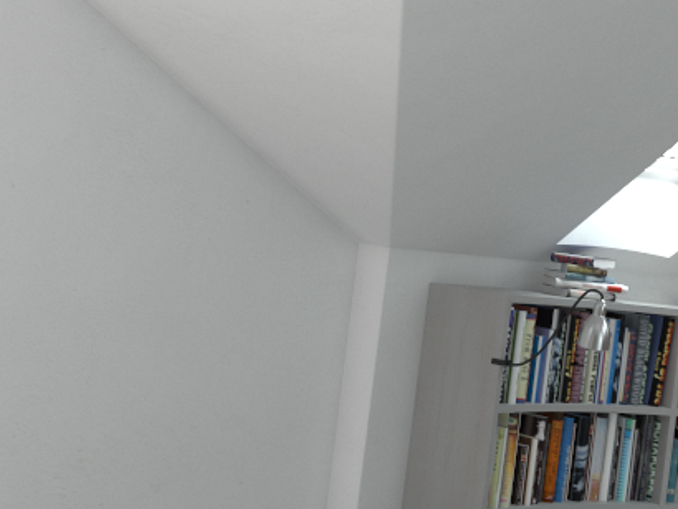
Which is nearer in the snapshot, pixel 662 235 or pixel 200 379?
pixel 200 379

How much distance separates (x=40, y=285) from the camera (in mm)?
4095

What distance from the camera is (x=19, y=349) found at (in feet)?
13.3

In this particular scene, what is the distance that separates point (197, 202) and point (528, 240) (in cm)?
153

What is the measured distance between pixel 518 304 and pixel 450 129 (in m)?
1.33

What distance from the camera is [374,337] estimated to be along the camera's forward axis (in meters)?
5.16

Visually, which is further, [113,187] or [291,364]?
[291,364]

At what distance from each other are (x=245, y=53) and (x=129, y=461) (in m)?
1.29

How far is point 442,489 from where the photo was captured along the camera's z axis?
17.3 ft

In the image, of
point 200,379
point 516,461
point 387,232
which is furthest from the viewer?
point 516,461

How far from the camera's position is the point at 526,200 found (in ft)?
16.9

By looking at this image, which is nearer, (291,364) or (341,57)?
(341,57)

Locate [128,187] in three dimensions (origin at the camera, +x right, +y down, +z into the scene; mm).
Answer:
(-608, -196, 4305)

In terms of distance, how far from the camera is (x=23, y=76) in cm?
396

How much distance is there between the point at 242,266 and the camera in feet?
15.5

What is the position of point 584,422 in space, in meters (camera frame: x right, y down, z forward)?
(0.94, 0.64, 5.58)

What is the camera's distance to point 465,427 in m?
5.23

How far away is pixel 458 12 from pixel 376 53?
0.27 metres

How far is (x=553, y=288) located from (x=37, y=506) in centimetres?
227

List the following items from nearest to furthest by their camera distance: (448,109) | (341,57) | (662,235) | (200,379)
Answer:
(341,57), (448,109), (200,379), (662,235)

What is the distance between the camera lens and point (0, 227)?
3962 millimetres

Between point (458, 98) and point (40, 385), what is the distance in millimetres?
1404

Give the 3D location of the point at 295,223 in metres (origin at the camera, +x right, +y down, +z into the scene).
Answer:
(-0.14, -0.10, 4.92)
